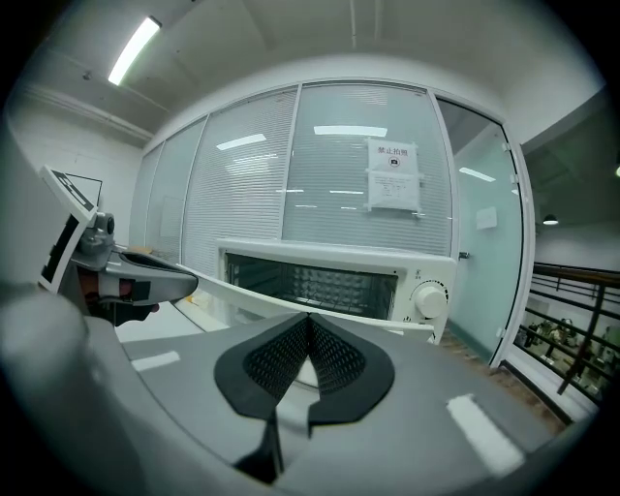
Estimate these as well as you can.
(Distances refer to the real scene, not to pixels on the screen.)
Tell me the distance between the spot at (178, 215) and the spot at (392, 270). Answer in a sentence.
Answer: In the real scene, the spot at (178, 215) and the spot at (392, 270) are separated by 1754 mm, point to point.
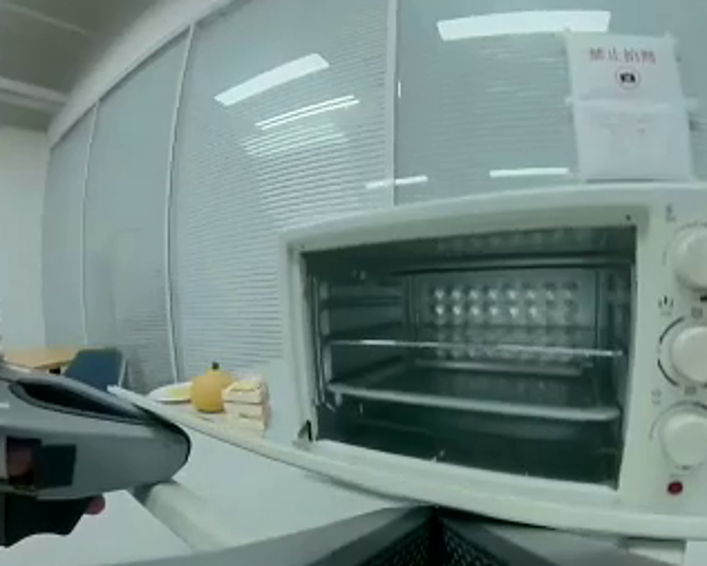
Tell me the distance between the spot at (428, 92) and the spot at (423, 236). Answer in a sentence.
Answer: In the real scene, the spot at (428, 92) and the spot at (423, 236) are separated by 859 mm, point to point.
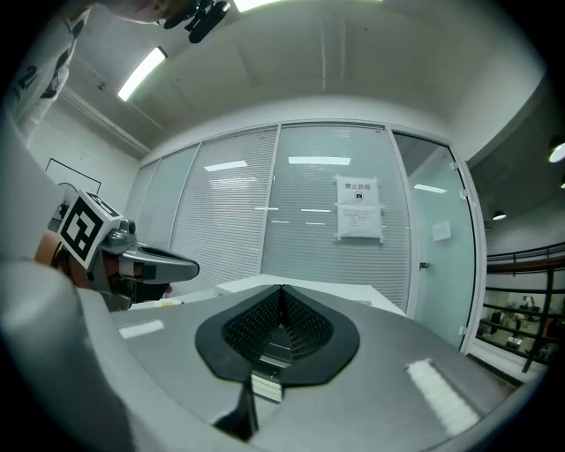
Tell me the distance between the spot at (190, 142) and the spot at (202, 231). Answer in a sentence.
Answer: In the real scene, the spot at (190, 142) and the spot at (202, 231) are separated by 1432 mm, point to point.
